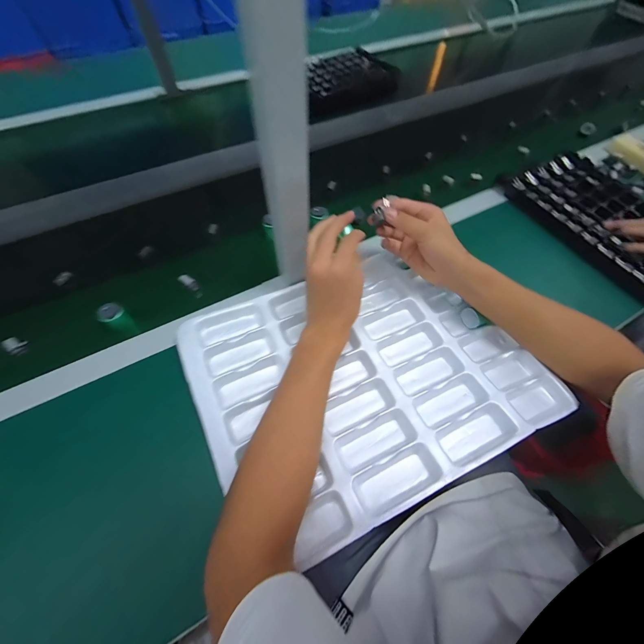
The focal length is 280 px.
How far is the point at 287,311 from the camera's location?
1.427 feet

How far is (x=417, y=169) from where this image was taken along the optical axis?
0.620m

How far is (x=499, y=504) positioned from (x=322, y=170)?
25.52 inches

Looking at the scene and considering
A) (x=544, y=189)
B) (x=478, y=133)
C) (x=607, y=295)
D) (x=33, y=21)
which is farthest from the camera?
(x=33, y=21)

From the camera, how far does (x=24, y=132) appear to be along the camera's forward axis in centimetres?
67.7

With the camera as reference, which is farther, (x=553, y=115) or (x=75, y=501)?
(x=553, y=115)

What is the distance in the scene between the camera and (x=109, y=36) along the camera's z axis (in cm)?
170.4

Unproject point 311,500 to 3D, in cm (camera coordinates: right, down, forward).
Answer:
(-1.1, 18.7, 29.7)

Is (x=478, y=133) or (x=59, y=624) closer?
(x=59, y=624)

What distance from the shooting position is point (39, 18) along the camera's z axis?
1.542 meters

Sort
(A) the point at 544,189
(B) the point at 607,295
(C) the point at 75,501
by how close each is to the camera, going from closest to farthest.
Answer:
1. (C) the point at 75,501
2. (B) the point at 607,295
3. (A) the point at 544,189

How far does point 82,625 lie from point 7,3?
262.2 cm

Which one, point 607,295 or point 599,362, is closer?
point 599,362

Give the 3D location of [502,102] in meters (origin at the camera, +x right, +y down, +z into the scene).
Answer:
(0.456, -0.553, 0.716)

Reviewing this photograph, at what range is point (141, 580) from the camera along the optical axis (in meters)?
0.431

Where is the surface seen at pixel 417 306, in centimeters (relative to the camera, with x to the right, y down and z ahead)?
(14.3, -2.3, 42.7)

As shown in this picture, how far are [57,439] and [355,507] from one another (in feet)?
1.389

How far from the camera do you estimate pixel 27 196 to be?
73.6cm

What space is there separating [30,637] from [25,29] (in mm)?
2642

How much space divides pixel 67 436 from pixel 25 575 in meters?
0.159

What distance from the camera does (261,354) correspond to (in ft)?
1.290

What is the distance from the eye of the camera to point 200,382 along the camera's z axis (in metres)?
0.351

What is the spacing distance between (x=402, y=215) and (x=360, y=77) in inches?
27.75
